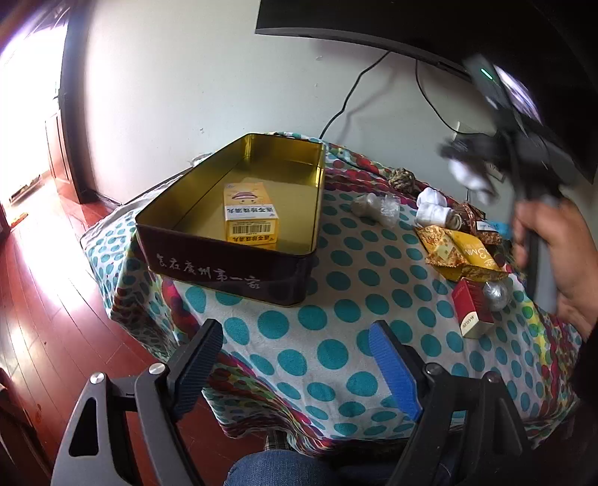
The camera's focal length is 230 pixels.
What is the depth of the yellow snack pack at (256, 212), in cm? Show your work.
Actual size ~ 4.9 cm
Endpoints: (224, 214), (275, 212)
Size in pixels = sqrt((275 - 224)**2 + (214 - 212)**2) = 51 px
Distance = focal length * actual size / size in pixels = 230 * 4.9 / 51 = 22.1 cm
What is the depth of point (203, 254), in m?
0.162
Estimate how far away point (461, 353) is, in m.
0.166
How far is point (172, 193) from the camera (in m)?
0.212
